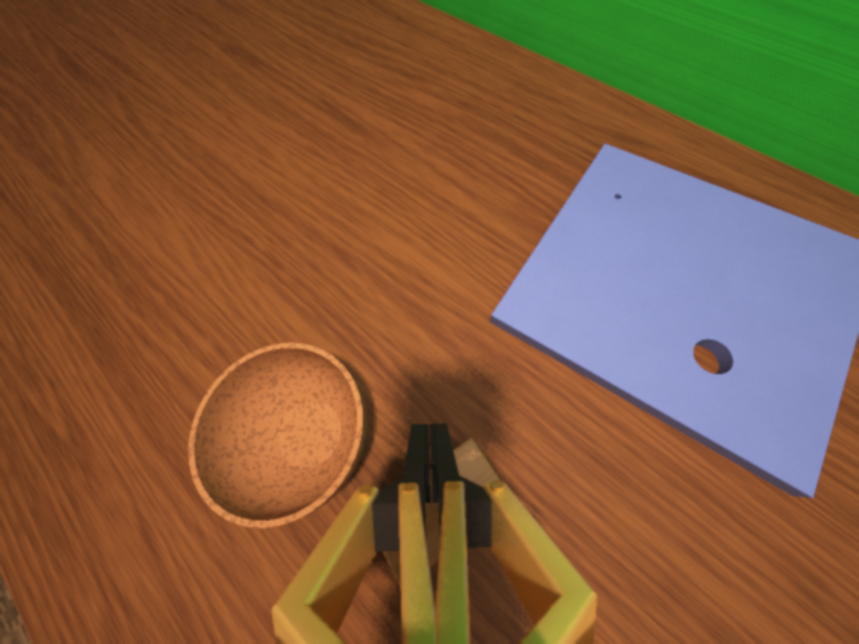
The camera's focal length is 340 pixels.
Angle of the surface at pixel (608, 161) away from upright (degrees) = 90
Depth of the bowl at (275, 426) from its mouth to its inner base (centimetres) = 5
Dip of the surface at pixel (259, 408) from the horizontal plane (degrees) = 50
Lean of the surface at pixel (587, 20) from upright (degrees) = 0
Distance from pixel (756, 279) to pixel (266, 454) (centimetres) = 34
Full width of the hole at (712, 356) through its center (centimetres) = 2
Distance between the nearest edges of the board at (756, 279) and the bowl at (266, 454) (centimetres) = 10
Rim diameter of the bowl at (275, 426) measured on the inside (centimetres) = 9
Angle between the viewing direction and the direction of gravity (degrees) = 22
